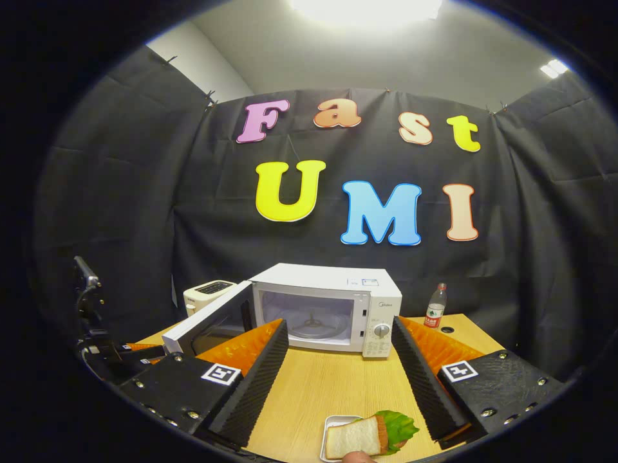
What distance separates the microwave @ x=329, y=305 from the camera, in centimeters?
58
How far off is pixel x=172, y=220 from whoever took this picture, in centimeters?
101
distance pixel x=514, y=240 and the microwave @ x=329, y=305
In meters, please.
0.93
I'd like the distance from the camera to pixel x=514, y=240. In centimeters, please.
61
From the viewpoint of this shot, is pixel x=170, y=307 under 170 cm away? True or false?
True
